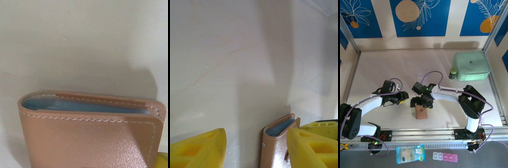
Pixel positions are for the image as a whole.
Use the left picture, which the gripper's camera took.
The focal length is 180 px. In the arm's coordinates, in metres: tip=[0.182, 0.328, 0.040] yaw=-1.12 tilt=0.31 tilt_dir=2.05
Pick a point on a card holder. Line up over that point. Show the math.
Card holder: at (90, 152)
Going straight down, the gripper lands at: (65, 157)
Offset right in the image ≈ 0.013 m
Offset up in the image ≈ 0.006 m
Image right, in the arm's axes = (cos(yaw), sin(yaw)) = (cos(-1.12), sin(-1.12)) = (0.436, -0.900)
Image up, in the arm's axes = (-sin(yaw), cos(yaw)) = (0.900, 0.436)
Move = offset right · image right + offset up · image up = 0.013 · (0.436, -0.900) + 0.006 · (0.900, 0.436) = (0.011, -0.009) m
Goal = tip + move = (0.182, 0.328) + (0.011, -0.009) = (0.193, 0.319) m
Distance to move = √(0.011² + (-0.009)²) = 0.014 m
Lined up before moving (within 0.02 m)? 0.014 < 0.02, so yes
